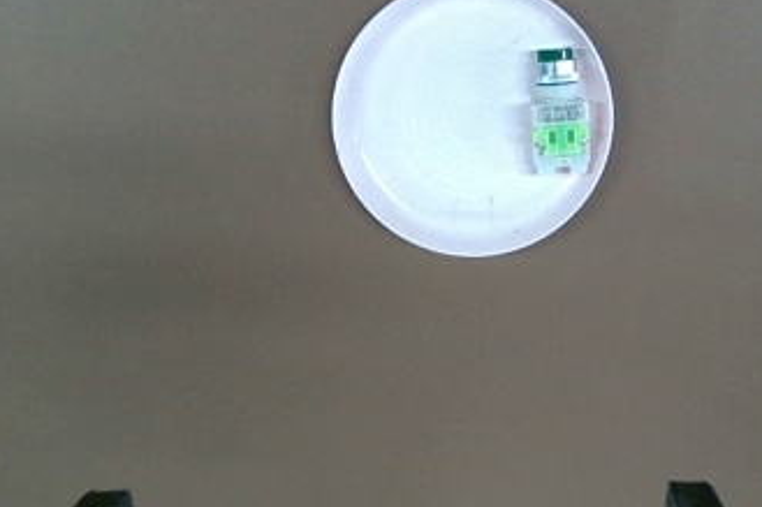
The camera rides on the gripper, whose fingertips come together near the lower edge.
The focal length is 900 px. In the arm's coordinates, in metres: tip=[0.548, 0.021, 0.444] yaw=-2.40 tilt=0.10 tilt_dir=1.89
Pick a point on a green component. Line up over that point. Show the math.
Green component: at (561, 142)
Going straight down, the gripper lands at: (475, 138)
Gap right in the picture ≈ 0.056 m
Gap up in the picture ≈ 0.002 m
Picture right, in the arm's axes = (cos(yaw), sin(yaw)) = (cos(-2.40), sin(-2.40)) = (-0.737, -0.675)
Picture up, in the arm's axes = (-sin(yaw), cos(yaw)) = (0.675, -0.737)
Move = gap right · picture right + gap up · picture up = 0.056 · (-0.737, -0.675) + 0.002 · (0.675, -0.737) = (-0.040, -0.039) m
New position = tip + move = (0.548, 0.021) + (-0.040, -0.039) = (0.508, -0.018) m
Length of the move = √((-0.040)² + (-0.039)²) = 0.056 m
Already lined up (within 0.02 m)? 0.056 ≥ 0.02, so no
